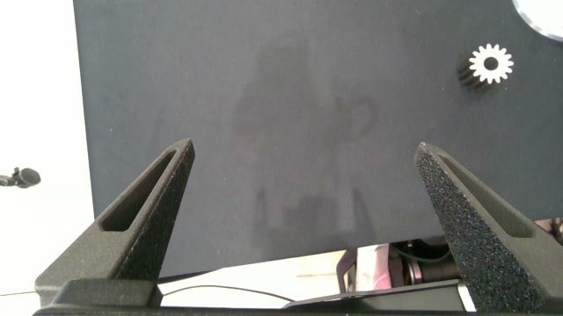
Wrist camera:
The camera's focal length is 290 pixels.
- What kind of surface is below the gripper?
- It is a flat, dark grey surface, like a tabletop or mat.
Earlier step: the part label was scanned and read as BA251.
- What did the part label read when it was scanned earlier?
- The part label read BA251.
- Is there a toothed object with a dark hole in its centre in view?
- Yes, there is a toothed object with a dark central hole.
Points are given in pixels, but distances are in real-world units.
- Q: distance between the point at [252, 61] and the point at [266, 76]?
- ~2.7 cm
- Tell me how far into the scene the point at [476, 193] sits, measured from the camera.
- ~9.6 cm
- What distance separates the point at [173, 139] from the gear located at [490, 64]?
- ~36.6 cm
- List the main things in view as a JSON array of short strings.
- ["gear", "two gripper fingers", "dark flat surface", "partly visible white round object"]
